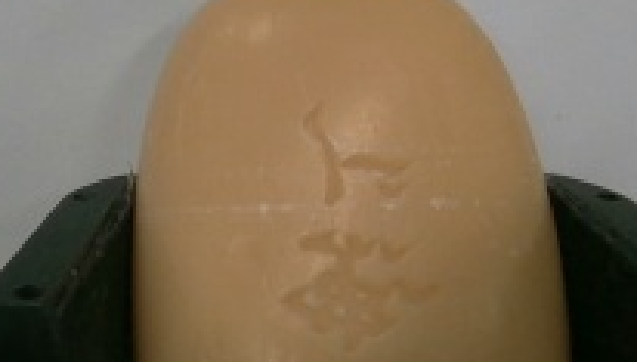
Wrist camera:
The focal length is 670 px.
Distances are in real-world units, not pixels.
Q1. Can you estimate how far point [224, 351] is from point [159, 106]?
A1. 0.03 m

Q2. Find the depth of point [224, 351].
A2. 0.07 m

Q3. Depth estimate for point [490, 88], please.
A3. 0.09 m

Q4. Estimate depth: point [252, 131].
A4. 0.08 m

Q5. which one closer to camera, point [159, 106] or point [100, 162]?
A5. point [159, 106]

